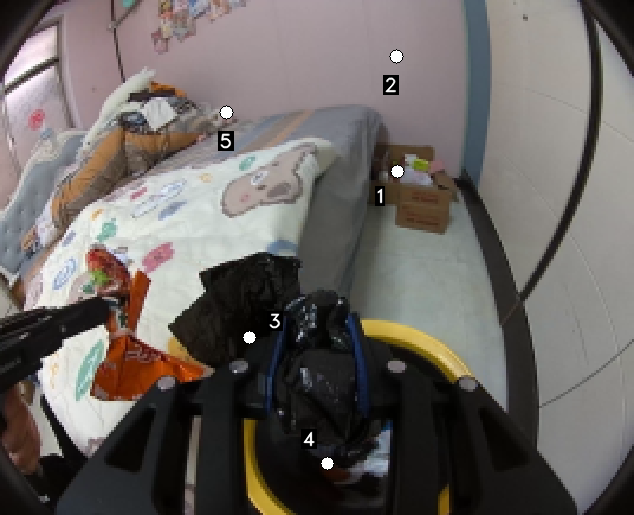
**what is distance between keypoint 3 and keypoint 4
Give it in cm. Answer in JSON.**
{"estimate_cm": 40.8}

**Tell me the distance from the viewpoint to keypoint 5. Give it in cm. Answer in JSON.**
{"estimate_cm": 147.3}

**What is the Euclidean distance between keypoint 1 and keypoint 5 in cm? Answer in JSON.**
{"estimate_cm": 129.2}

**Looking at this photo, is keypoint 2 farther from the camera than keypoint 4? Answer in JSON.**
{"estimate": true}

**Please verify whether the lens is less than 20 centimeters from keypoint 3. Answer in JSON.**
{"estimate": true}

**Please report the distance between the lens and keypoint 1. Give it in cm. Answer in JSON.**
{"estimate_cm": 140.5}

